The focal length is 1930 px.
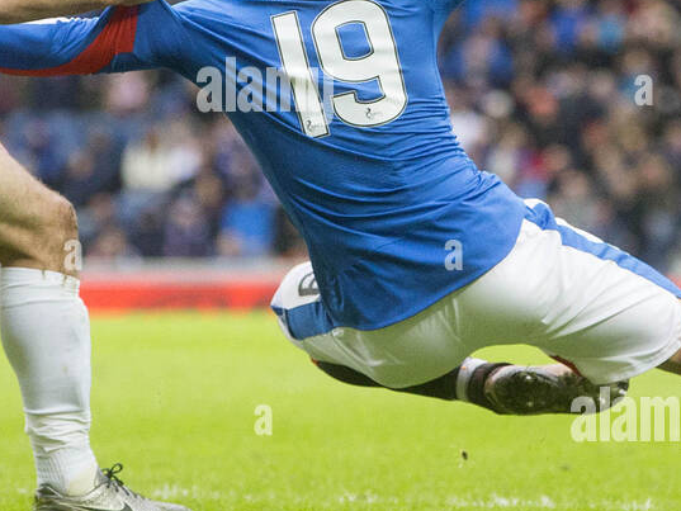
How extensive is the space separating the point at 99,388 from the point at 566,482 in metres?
3.80

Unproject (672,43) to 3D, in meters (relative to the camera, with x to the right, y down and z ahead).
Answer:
(3.41, -2.18, 19.93)

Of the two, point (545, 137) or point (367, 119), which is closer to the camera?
point (367, 119)

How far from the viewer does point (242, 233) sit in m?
19.2

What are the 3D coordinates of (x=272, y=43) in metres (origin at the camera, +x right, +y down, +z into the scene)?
(-0.20, -0.62, 5.64)

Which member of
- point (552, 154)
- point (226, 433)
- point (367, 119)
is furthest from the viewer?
point (552, 154)

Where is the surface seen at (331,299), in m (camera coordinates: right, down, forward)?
(-0.03, 0.13, 5.80)

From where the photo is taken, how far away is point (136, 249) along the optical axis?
19070mm

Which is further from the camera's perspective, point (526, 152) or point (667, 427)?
point (526, 152)

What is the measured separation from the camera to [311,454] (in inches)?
313

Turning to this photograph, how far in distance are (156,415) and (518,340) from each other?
380 centimetres

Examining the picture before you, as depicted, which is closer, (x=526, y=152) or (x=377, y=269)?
(x=377, y=269)

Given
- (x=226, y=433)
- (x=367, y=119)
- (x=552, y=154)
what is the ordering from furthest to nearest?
1. (x=552, y=154)
2. (x=226, y=433)
3. (x=367, y=119)

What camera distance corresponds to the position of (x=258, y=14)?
5676mm

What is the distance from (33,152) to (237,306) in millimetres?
4168

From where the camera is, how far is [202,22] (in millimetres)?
5663

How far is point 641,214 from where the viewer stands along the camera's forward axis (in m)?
18.7

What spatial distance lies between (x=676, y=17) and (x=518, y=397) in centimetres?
1508

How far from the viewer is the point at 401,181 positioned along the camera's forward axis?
18.4ft

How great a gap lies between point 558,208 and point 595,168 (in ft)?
2.01

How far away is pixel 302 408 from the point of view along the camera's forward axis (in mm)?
9743

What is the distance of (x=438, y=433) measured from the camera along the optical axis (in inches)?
348

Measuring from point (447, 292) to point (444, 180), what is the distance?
328 millimetres
